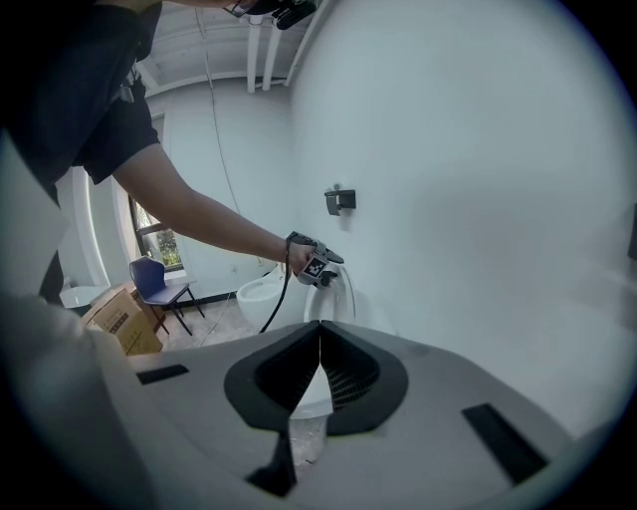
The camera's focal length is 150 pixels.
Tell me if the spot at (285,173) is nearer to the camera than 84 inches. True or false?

true

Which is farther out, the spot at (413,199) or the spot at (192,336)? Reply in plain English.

Between the spot at (413,199) and the spot at (192,336), the greater distance from the camera belongs to the spot at (192,336).

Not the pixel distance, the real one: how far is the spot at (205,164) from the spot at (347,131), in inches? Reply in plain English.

The distance from the spot at (205,164) to the spot at (347,131) is 65 inches.

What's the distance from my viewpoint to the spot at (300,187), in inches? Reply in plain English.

The photo places the spot at (300,187) at a depth of 64 inches.

